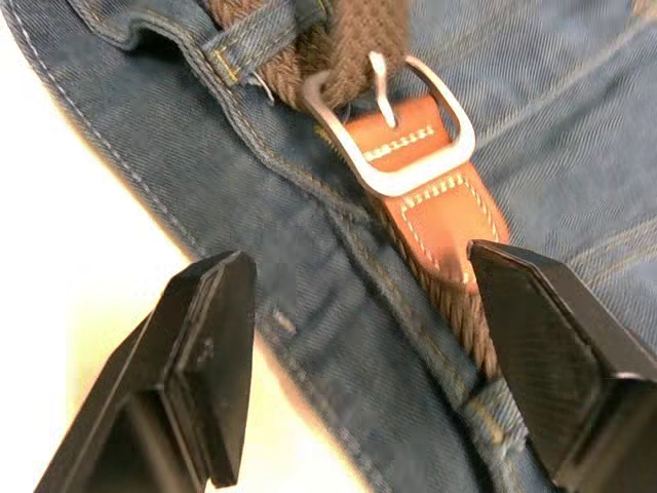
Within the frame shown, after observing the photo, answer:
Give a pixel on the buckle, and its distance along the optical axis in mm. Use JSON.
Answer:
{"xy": [395, 154], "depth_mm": 115}

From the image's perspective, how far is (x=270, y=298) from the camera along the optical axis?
0.381 feet

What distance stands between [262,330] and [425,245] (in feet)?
0.167

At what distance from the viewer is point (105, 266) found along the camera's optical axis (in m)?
0.120

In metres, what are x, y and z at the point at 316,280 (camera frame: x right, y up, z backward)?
(-0.004, -0.011, -0.119)

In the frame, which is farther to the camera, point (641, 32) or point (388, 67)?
point (641, 32)

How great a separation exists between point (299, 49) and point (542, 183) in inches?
3.66

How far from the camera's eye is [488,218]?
0.116 meters

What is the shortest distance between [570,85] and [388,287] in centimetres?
11.1

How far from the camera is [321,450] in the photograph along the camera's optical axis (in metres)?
0.109

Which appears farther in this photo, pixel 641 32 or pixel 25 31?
pixel 641 32

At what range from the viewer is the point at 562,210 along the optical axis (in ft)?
0.450

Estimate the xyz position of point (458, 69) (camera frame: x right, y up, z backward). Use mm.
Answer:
(48, 66, -152)

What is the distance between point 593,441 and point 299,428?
7.3cm

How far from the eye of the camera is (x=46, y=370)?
0.111 m

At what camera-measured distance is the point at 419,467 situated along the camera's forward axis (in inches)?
4.17

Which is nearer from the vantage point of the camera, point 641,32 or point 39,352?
point 39,352

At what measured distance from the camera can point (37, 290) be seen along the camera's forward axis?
0.117 m
